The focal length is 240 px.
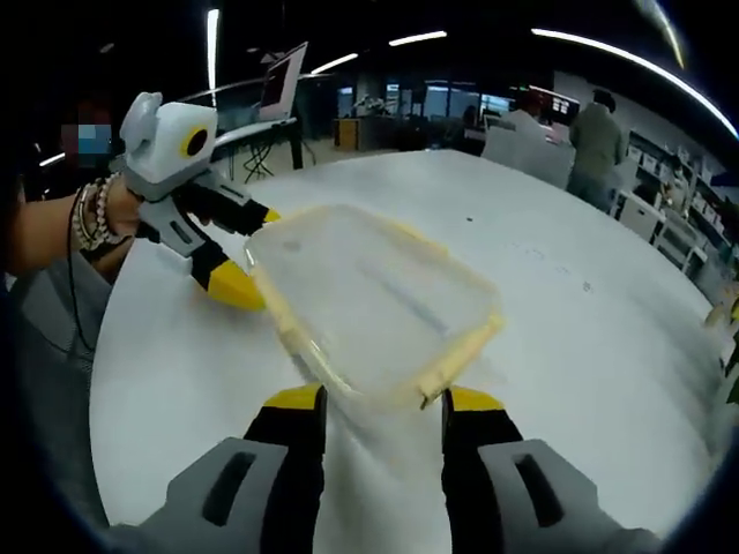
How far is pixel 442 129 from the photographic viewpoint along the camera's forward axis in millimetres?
4168

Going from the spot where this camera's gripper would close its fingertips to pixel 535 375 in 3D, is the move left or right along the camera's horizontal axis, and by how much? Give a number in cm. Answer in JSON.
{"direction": "right", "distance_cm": 11.4}

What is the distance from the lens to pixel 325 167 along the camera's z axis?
24.71 inches

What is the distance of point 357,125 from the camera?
4.276m

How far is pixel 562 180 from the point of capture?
0.854 meters

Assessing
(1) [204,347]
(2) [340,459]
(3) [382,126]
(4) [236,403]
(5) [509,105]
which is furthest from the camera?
(3) [382,126]

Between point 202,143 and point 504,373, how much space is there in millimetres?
299

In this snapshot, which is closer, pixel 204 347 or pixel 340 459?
pixel 340 459

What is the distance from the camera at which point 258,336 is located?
189 mm

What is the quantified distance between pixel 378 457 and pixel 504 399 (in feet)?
0.318

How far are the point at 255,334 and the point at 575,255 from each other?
0.445 metres

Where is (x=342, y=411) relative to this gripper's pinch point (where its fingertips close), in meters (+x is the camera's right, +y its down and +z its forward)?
(-0.036, 0.030, 0.016)

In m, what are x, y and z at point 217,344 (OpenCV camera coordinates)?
(-0.144, 0.056, 0.178)

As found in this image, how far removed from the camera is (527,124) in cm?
148.7

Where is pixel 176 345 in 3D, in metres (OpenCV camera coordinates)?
(-0.197, 0.062, 0.170)

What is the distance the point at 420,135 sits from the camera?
441.2cm

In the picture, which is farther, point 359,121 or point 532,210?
point 359,121

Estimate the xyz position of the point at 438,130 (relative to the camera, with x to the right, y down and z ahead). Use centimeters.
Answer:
(120.3, -307.1, 421.2)

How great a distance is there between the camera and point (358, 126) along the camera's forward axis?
4.300 m

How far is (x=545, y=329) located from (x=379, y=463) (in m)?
0.187

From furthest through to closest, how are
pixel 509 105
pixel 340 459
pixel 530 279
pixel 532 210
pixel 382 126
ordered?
pixel 382 126
pixel 509 105
pixel 532 210
pixel 530 279
pixel 340 459

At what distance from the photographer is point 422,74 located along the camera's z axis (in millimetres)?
3772

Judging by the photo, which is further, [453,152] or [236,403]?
[453,152]

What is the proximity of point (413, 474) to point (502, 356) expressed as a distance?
0.381ft

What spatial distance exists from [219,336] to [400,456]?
0.591 ft

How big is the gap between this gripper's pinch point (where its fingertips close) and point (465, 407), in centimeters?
5.1

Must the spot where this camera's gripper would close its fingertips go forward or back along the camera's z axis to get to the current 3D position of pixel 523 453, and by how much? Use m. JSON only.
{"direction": "back", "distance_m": 0.080}
